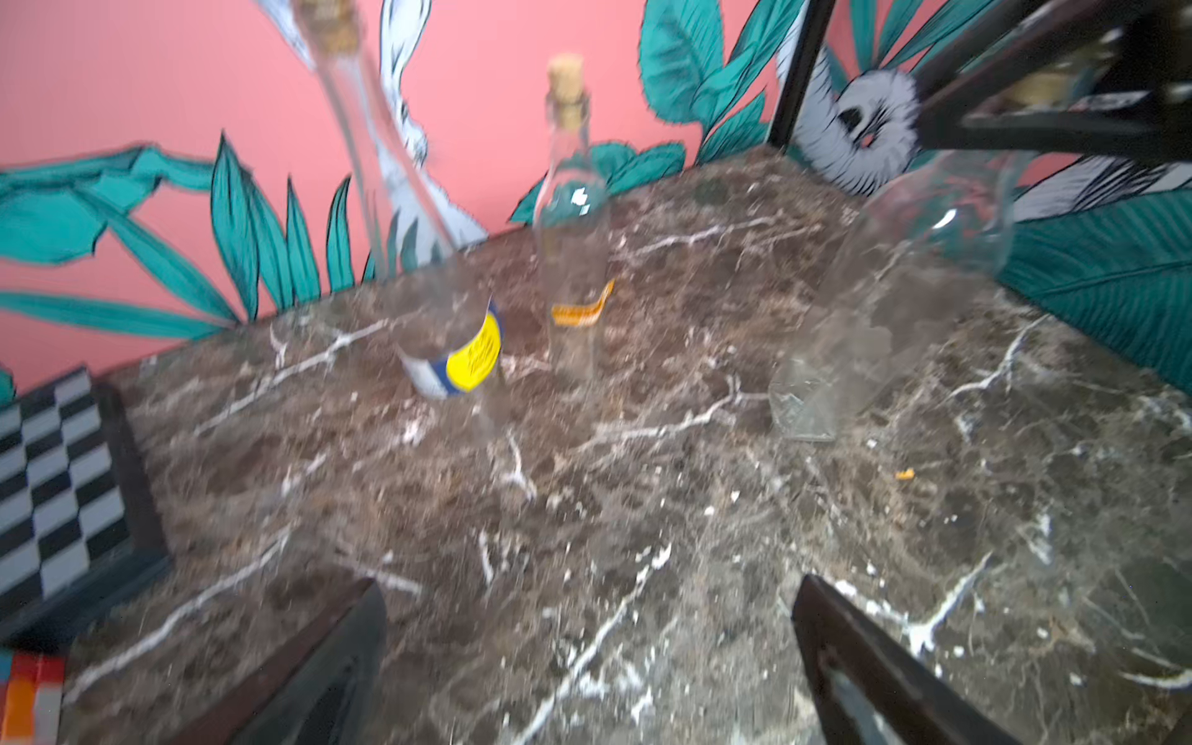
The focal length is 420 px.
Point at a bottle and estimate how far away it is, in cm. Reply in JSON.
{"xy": [573, 195], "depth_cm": 30.5}
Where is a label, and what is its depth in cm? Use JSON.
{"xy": [449, 376], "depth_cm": 31.8}
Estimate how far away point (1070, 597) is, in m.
0.320
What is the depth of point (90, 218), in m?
0.410
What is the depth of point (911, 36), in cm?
57.9
